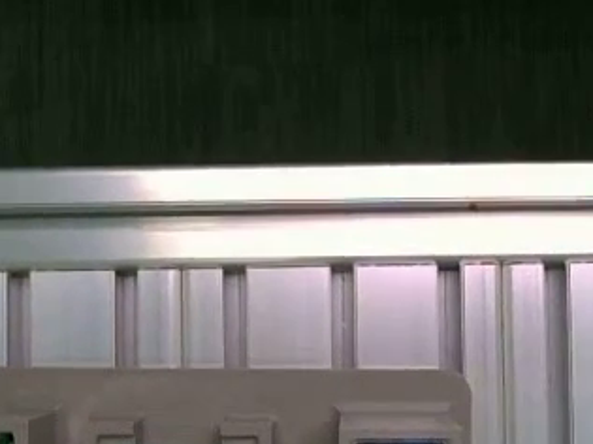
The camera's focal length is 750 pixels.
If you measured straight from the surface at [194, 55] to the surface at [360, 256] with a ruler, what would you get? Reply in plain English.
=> That's roughly 0.923 m.
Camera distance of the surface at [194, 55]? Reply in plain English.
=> Roughly 1.145 m from the viewpoint.
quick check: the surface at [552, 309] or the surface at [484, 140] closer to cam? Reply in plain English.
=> It's the surface at [552, 309].
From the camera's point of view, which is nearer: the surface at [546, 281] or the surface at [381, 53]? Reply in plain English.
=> The surface at [546, 281] is the nearer one.
